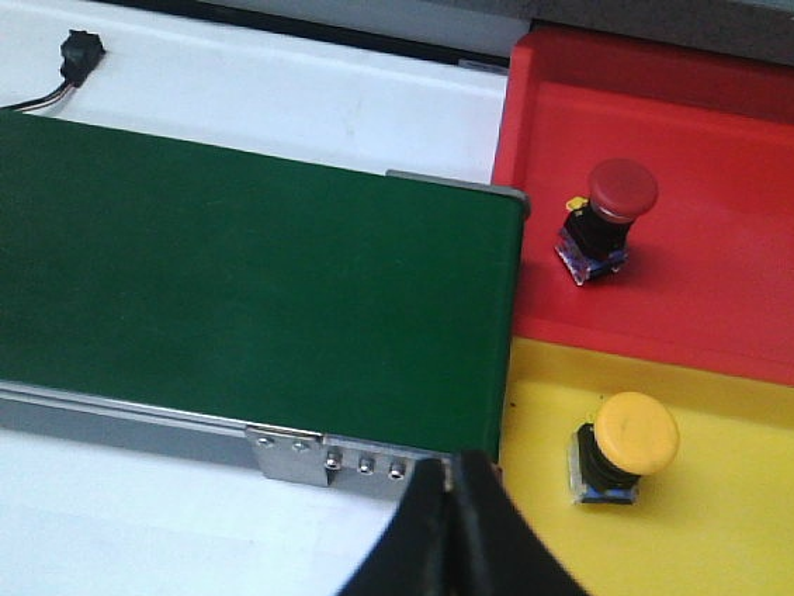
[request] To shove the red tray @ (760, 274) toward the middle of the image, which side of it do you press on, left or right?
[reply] right
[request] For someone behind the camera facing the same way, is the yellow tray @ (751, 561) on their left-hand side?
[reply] no
